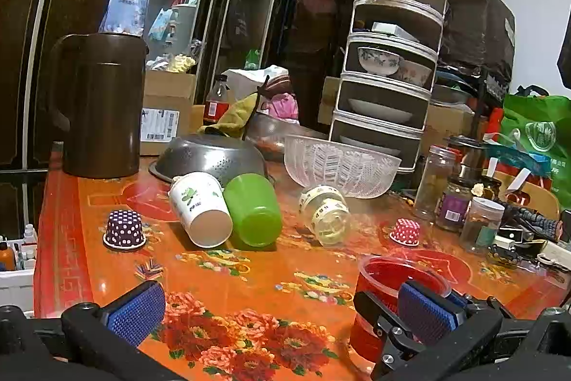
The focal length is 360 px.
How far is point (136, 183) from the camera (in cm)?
59.2
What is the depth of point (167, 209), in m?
0.507
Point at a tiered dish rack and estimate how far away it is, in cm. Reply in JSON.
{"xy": [387, 62], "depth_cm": 74.4}
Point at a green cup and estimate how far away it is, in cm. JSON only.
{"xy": [254, 209], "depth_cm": 41.7}
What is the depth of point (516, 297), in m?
0.420
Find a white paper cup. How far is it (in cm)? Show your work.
Location: (201, 209)
Edge pixels: (178, 217), (225, 203)
Size in the image = √((225 − 178)² + (217 − 203)²) = 49 px
Physical size ≈ 5.8 cm
Distance = focal length × physical size / size in the image = 360 × 5.8 / 49 = 42.6 cm
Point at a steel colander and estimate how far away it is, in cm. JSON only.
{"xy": [211, 156], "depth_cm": 64.3}
